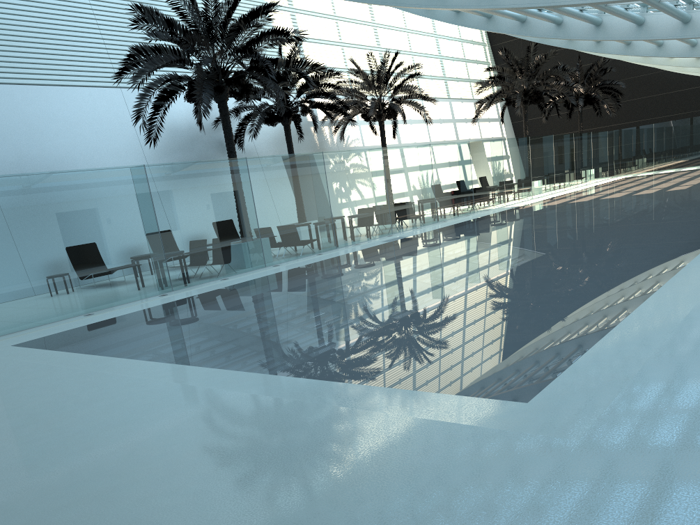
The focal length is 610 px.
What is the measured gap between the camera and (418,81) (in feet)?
115

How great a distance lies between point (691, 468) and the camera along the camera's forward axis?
9.72 feet

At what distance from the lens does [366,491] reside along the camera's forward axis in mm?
3172

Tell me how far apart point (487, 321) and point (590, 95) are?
34.8 meters

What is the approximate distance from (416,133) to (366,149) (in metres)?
15.5

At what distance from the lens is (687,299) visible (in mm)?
6507

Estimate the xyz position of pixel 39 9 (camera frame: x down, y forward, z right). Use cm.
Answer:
(-732, 1954, -915)

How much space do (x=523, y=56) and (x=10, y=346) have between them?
3916 cm

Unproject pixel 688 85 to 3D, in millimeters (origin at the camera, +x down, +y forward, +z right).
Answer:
(-9717, 36556, 19033)

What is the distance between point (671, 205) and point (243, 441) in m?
15.9

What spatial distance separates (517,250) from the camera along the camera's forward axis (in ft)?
40.5

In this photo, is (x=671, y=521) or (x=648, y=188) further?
(x=648, y=188)

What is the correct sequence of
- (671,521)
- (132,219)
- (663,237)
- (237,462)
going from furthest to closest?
(132,219) > (663,237) > (237,462) > (671,521)

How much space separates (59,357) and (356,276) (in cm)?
562

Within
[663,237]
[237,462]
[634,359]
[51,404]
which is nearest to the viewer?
[237,462]

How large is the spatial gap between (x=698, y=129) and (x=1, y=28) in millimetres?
33511

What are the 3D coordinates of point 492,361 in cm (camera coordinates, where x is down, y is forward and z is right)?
(87, 536, 128)

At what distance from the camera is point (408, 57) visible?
35035mm

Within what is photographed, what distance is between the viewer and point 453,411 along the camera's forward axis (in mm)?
4253

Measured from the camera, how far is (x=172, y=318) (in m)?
10.1

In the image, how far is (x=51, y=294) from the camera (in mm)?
11285

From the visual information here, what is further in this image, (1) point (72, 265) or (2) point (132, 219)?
(2) point (132, 219)

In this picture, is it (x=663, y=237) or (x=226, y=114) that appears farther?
(x=226, y=114)
